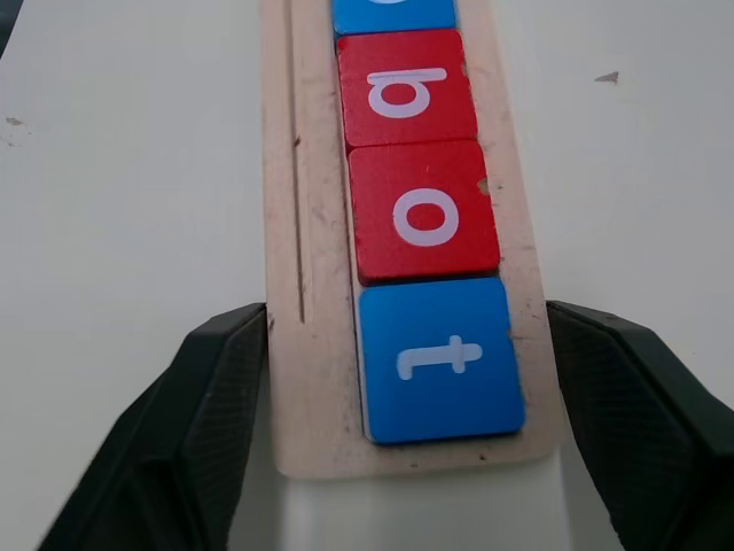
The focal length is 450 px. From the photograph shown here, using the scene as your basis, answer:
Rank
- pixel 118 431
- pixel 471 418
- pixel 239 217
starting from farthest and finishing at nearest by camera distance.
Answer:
pixel 239 217 > pixel 471 418 > pixel 118 431

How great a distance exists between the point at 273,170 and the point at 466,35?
0.061 m

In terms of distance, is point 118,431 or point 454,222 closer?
point 118,431

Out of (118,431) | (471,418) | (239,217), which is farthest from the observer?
(239,217)

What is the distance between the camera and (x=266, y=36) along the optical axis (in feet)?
0.385

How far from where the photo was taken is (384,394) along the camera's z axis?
3.36 inches

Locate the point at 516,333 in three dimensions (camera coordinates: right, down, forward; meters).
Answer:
(0.031, 0.012, 0.091)

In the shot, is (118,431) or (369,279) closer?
(118,431)

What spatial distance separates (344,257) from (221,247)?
3.4 cm

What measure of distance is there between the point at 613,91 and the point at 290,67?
0.291 feet

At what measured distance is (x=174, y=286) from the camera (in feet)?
0.370

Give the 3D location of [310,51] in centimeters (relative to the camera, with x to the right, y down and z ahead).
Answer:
(-1.3, -5.7, 11.3)

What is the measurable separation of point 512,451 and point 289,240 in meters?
0.063

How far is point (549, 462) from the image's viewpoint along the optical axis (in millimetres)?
97

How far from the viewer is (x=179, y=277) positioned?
11.3 centimetres

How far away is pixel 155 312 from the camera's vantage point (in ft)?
0.365

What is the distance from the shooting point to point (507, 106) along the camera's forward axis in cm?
11.2

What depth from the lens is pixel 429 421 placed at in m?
0.084

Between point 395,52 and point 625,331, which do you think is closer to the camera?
point 625,331

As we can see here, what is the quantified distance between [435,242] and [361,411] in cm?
3.7

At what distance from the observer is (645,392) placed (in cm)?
6.6

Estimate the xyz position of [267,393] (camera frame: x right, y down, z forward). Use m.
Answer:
(-0.020, 0.025, 0.097)
